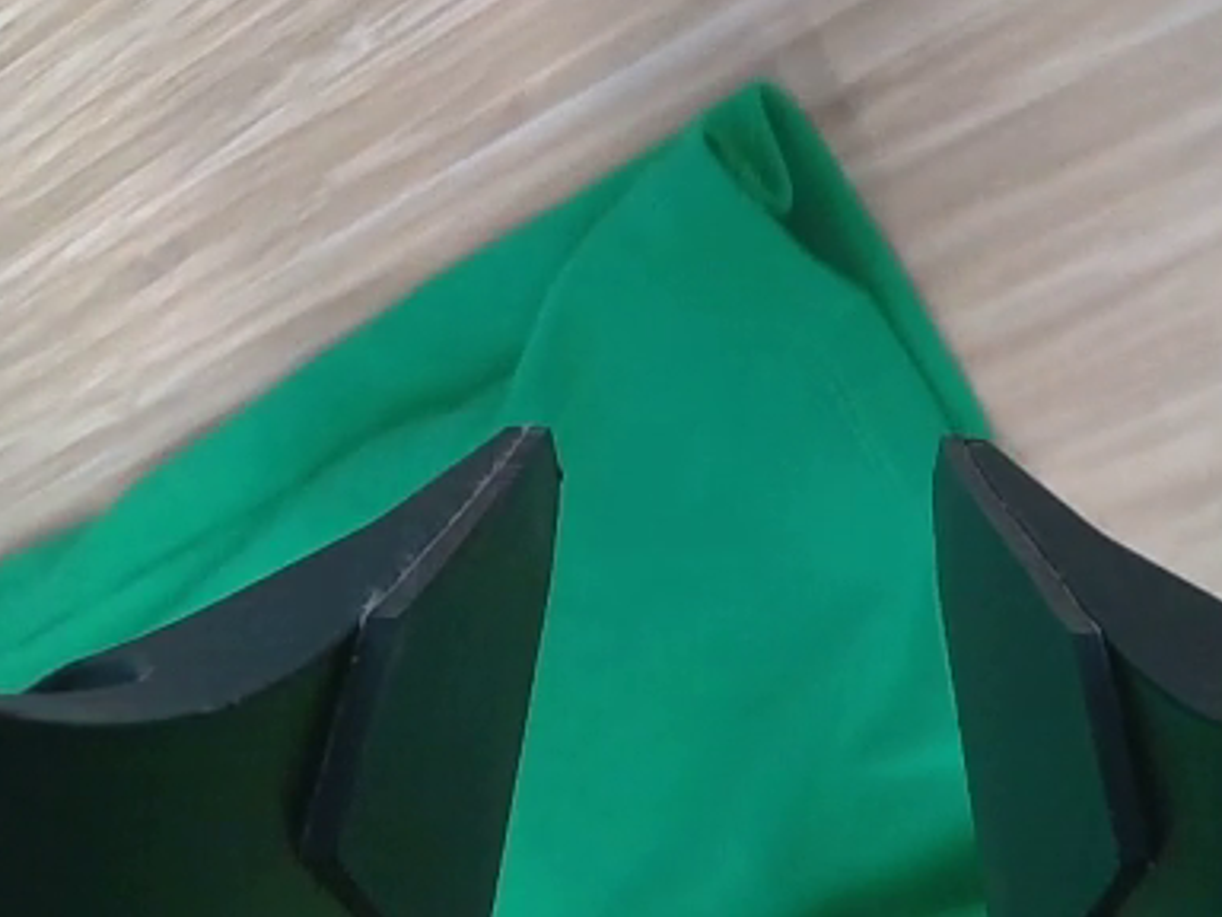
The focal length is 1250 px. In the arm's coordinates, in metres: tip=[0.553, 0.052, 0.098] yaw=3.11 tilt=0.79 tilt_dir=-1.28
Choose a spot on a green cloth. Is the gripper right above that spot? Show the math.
Green cloth: at (736, 883)
Spot straight below the gripper: (877, 355)
Offset right in the picture ≈ -0.027 m
Offset up in the picture ≈ -0.111 m
Picture right, in the arm's axes = (cos(yaw), sin(yaw)) = (cos(3.11), sin(3.11)) = (-1.000, 0.032)
Picture up, in the arm's axes = (-sin(yaw), cos(yaw)) = (-0.032, -1.000)
Move = offset right · picture right + offset up · picture up = -0.027 · (-1.000, 0.032) + (-0.111) · (-0.032, -1.000) = (0.031, 0.110) m
Target = tip + move = (0.553, 0.052) + (0.031, 0.110) = (0.584, 0.162) m
Length of the move = √(0.031² + 0.110²) = 0.114 m
Lined up (within 0.02 m)? 0.114 ≥ 0.02, so no
